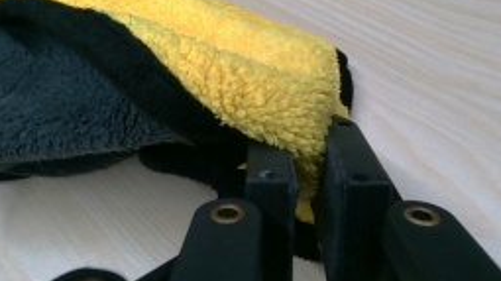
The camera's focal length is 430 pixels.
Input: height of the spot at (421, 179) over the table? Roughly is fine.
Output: Approx. 0 cm
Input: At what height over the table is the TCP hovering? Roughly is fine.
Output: Approx. 7 cm
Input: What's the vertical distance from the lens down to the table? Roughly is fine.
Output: Approx. 17 cm
